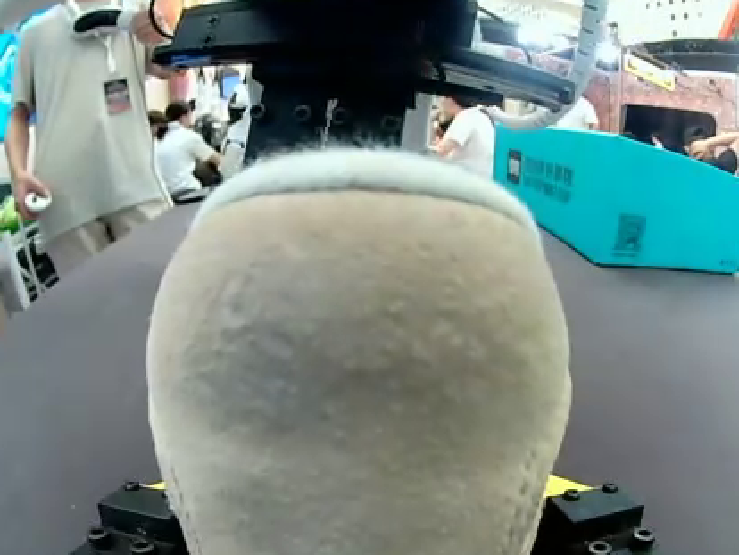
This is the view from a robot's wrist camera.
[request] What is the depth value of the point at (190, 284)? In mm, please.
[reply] around 50mm
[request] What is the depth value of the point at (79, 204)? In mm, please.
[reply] around 709mm
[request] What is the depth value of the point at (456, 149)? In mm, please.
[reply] around 2252mm
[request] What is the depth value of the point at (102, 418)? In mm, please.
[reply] around 158mm
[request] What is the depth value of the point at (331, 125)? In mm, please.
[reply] around 101mm
